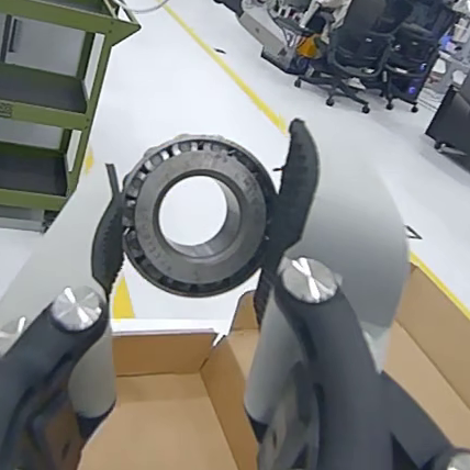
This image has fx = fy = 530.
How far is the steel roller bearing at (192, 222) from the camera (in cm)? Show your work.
True span ≈ 3.9 cm
Edge pixels: (178, 294), (210, 137)
Span in pixels = √((210 − 178)² + (294 − 137)²) = 160 px
Distance = focal length × true span / span in pixels = 530 × 3.9 / 160 = 12.9 cm
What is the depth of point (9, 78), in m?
1.70
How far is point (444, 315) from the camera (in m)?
0.60
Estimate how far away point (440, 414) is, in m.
0.52
